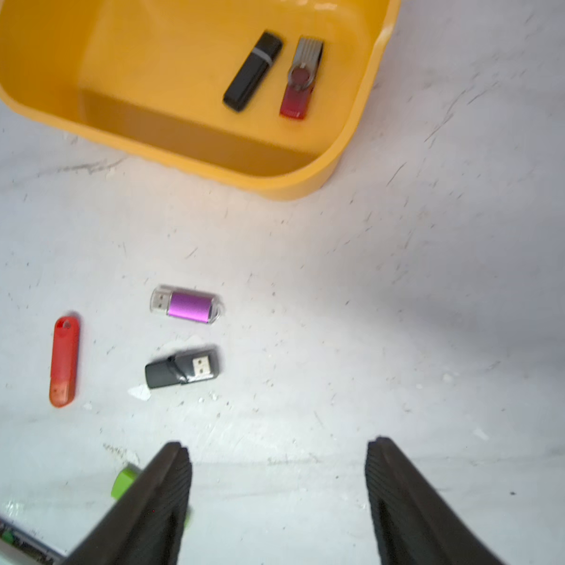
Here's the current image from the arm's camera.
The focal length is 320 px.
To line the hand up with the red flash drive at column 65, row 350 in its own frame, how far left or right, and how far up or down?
Left by 16.6 cm / down by 7.0 cm.
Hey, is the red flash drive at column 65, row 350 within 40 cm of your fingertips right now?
Yes.
